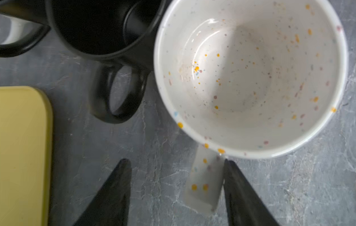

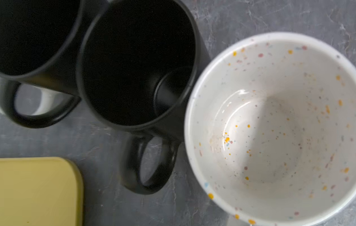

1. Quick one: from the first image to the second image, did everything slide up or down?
down
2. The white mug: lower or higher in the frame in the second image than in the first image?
lower
